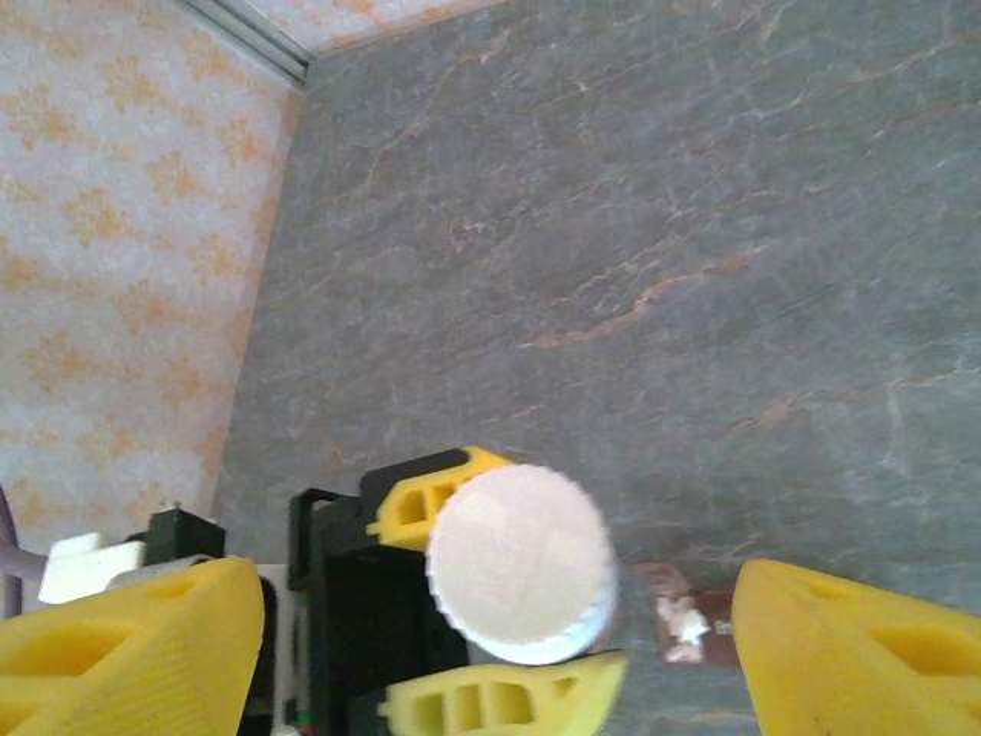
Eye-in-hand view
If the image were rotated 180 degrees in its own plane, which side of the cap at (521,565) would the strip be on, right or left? left
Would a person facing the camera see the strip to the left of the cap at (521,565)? yes
